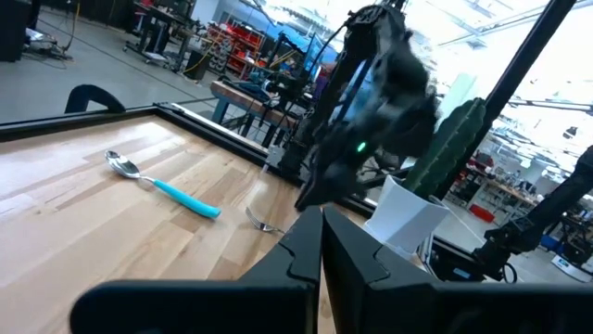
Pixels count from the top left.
Query: how far r the fingers from the spoon at (118, 161)
(in mm)
Result: About 438 millimeters.
